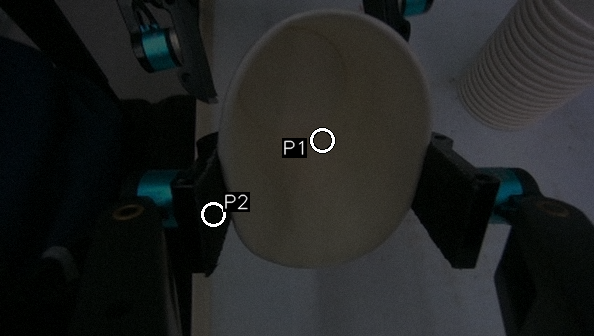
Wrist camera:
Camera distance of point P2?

~3.4 inches

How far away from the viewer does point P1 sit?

~5.8 inches

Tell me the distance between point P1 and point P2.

~3.0 inches

